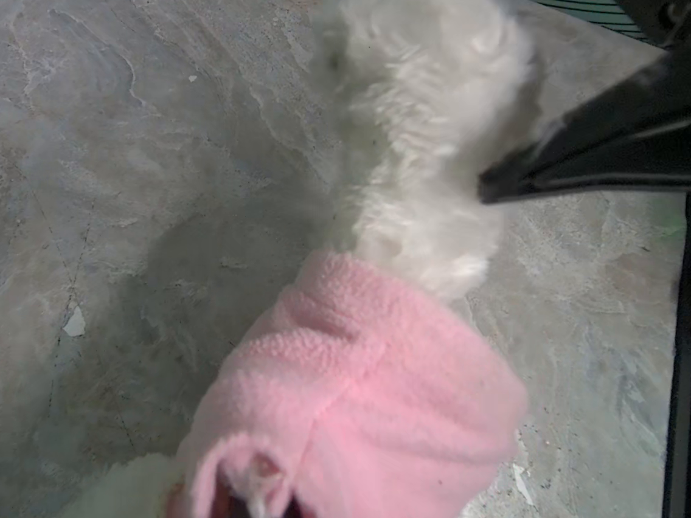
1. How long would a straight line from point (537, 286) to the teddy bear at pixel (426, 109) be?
10.9 in.
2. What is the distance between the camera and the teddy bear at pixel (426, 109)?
5.0 in.
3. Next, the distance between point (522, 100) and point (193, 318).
9.2 in.
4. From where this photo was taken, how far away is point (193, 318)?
11.1 in.
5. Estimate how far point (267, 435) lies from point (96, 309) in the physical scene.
9.7 in.
